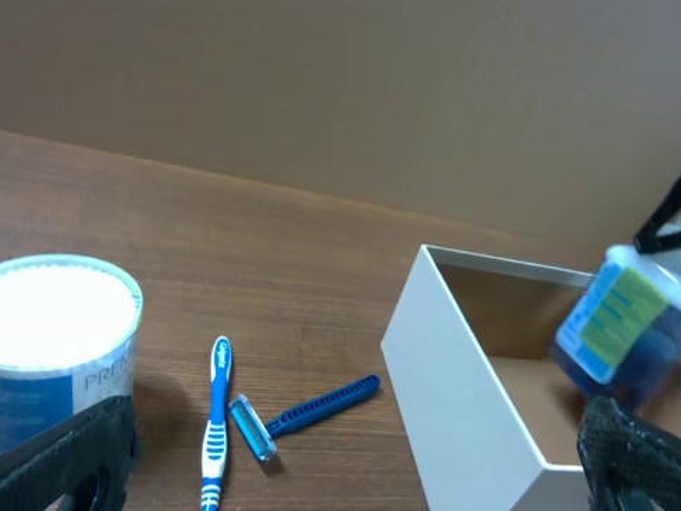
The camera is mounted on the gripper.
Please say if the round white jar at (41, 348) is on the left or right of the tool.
left
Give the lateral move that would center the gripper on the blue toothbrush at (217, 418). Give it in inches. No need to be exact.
3 in to the left
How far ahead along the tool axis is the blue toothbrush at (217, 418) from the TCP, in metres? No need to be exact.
0.13 m
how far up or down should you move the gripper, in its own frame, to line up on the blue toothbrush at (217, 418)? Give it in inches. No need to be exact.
5 in down
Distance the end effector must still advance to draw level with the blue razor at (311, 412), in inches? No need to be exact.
6 in
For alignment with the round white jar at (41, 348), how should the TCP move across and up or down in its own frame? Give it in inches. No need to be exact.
5 in to the left and 2 in down
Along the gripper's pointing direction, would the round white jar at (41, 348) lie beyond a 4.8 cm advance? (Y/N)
Y
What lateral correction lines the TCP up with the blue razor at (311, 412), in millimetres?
33 mm to the left
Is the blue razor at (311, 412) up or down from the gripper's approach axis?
down
